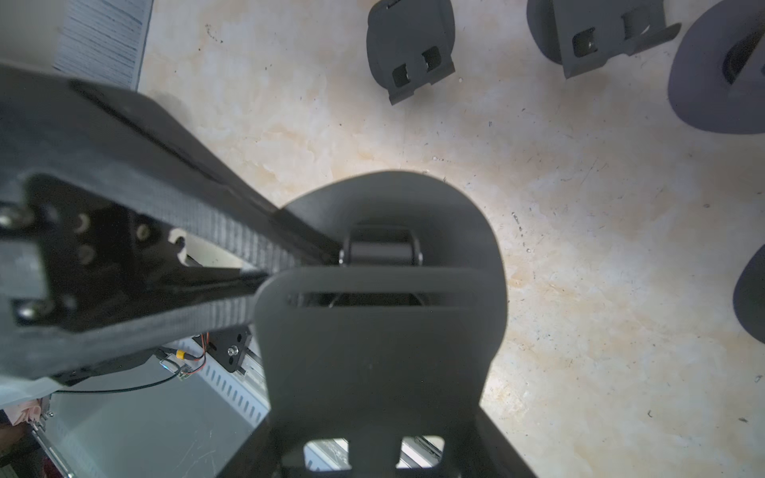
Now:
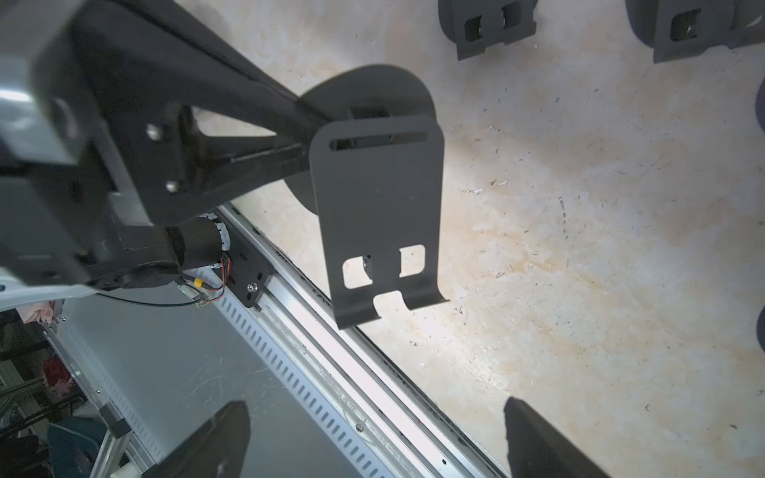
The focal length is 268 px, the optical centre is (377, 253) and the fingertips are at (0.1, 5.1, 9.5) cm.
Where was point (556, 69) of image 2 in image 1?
[483, 97]
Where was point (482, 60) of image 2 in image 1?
[415, 100]
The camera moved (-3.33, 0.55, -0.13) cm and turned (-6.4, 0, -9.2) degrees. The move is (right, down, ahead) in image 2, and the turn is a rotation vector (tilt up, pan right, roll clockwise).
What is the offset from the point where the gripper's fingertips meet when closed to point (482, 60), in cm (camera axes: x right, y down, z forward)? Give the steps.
Same point in image 1: (415, 100)
Lens distortion: small
Corrected for the turn = (415, 100) rotated by (6.4, 0, 9.2) degrees = (446, 66)
Disparity in x = 446 - 482 = -36 px
Pixels from centre = 446 - 377 = 69 px
Depth = (focal length * move right - pixels from centre * move ahead) / disparity = (268 * (-3.33) - 69 * (-0.13)) / (-36) = (-892.44 - (-8.97)) / (-36) = -883.47 / (-36) = 24.5 cm
Right of the camera ~ 9.7 cm
Down from the camera ~ -16.4 cm
From the fingertips = (right, down, depth) - fingertips = (9.7, -16.4, 24.5) - (0.1, 5.1, 9.5) = (9.6, -21.5, 15.0) cm
Between the fingers? no
